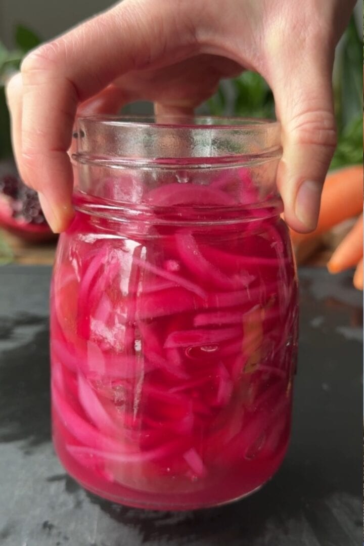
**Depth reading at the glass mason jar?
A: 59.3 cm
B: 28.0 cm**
B

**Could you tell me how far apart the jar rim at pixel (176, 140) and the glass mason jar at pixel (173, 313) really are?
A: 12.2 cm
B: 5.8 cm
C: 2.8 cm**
B

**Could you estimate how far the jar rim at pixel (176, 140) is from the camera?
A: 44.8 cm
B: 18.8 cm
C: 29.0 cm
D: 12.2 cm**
C

